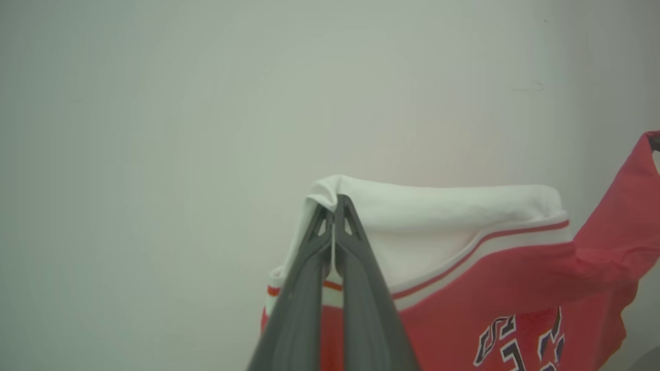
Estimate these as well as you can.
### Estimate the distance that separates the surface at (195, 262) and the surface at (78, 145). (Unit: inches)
6.0 inches

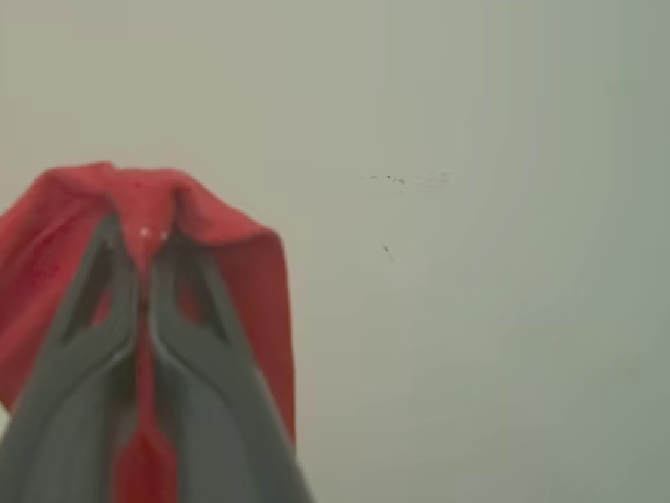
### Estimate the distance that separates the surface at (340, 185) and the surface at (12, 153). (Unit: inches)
4.9 inches

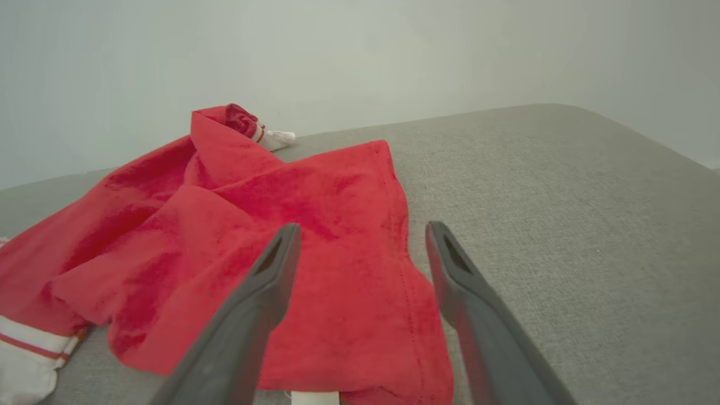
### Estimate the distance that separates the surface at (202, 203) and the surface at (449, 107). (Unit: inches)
19.8 inches

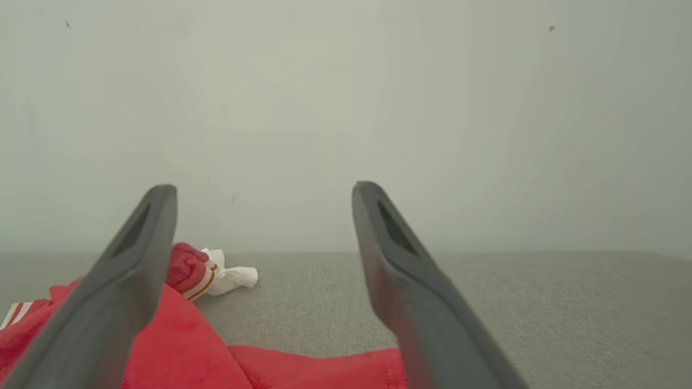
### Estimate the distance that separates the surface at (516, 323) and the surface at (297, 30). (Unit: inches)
14.7 inches

